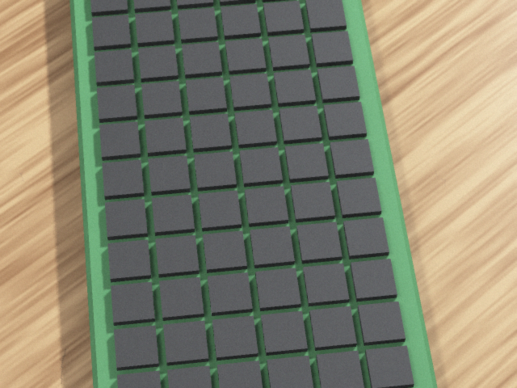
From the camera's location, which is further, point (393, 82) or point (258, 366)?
point (393, 82)

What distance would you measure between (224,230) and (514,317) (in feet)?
0.40

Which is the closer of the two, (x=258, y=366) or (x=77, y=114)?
(x=258, y=366)

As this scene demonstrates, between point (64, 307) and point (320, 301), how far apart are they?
0.339 ft

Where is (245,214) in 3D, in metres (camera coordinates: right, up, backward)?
(-0.005, -0.008, -0.567)

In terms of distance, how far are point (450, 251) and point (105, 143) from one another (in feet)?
0.49

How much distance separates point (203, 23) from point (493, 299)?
0.17 metres

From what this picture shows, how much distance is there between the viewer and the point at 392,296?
1.794 ft

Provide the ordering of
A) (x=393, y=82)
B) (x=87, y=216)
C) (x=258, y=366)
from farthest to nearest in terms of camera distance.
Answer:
(x=393, y=82) > (x=87, y=216) > (x=258, y=366)

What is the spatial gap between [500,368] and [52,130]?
0.21 meters

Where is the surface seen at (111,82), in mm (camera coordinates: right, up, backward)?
(-63, 48, -598)

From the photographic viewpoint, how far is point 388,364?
0.53 m

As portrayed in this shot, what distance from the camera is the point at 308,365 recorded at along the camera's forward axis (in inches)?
20.86

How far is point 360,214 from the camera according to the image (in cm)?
56.6

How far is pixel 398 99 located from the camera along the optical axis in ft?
2.02

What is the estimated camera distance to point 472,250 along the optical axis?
0.58 metres

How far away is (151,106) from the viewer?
1.936 feet

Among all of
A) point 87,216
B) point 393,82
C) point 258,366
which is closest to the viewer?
point 258,366

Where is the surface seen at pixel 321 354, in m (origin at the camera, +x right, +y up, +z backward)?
(0.024, -0.061, -0.532)

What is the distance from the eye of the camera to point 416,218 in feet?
1.91

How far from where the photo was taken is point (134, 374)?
0.53m

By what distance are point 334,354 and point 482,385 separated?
0.06 metres

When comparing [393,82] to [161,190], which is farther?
[393,82]
